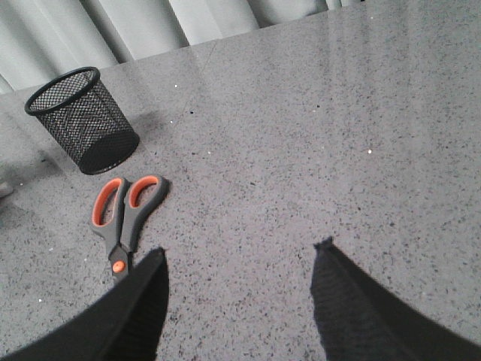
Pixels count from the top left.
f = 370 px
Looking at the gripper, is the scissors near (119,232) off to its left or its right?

Left

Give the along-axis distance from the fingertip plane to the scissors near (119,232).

8.1 in

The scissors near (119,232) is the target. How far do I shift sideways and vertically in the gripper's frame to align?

Left 4.5 in and down 4.0 in

